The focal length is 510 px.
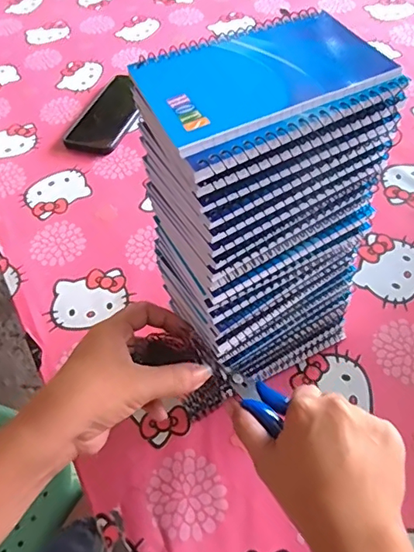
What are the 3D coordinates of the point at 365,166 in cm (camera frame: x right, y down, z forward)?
(9.7, -6.7, 30.1)

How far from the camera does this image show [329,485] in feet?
0.953

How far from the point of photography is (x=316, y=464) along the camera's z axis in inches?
11.73

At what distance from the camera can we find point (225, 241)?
0.282 m

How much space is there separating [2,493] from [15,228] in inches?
14.73

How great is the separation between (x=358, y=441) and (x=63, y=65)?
759 mm

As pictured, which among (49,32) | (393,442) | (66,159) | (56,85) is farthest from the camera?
(49,32)

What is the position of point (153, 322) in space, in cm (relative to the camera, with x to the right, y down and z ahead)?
(-4.1, 3.5, 38.9)

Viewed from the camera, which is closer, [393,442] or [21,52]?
[393,442]

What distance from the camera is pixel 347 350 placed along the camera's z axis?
0.476 m

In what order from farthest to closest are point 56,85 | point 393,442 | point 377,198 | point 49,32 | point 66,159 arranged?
1. point 49,32
2. point 56,85
3. point 66,159
4. point 377,198
5. point 393,442

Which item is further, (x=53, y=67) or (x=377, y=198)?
(x=53, y=67)

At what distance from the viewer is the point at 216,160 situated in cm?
24.0

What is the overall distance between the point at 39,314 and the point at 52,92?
0.413 metres

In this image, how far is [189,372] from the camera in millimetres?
365

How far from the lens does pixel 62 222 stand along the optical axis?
24.32 inches

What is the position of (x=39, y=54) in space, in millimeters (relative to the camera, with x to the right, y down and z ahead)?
(-285, -378, 858)

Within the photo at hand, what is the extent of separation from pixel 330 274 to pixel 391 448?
0.425 ft

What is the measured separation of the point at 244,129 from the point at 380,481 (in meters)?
0.212

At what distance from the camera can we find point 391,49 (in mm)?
759

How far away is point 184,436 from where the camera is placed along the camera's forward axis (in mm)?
446

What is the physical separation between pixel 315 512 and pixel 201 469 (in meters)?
0.154

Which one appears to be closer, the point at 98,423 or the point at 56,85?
the point at 98,423
